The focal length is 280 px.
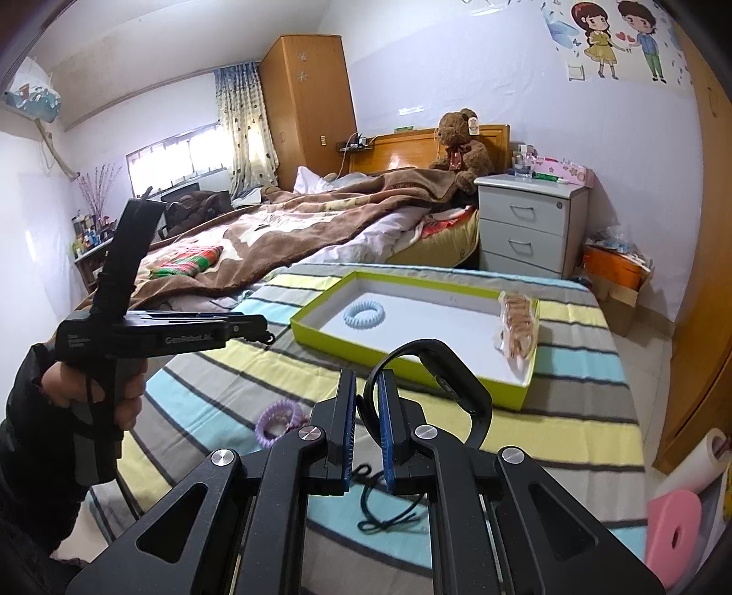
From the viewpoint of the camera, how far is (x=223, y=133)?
86.39 inches

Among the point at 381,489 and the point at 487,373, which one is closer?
the point at 381,489

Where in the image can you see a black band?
(462, 385)

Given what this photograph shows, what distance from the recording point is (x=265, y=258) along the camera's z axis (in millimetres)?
791

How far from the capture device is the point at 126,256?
0.415 ft

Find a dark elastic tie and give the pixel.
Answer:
(384, 508)

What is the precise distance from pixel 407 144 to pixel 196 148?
2.11 m

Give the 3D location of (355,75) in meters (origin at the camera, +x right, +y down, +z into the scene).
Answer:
(-0.076, -2.019, 1.832)

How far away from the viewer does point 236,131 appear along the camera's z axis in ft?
7.19

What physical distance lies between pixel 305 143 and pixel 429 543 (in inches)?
96.38

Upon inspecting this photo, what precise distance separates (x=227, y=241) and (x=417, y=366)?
108.2cm

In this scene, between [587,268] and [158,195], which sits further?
[158,195]

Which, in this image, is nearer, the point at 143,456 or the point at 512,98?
the point at 143,456

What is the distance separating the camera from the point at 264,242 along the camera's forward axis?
91.3 centimetres

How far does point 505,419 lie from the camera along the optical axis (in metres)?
0.21

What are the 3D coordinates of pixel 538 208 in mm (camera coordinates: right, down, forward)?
(625, -354, 826)

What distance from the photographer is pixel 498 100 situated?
1.09 meters

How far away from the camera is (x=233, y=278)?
0.73 metres

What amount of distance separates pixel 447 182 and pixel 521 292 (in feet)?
3.21
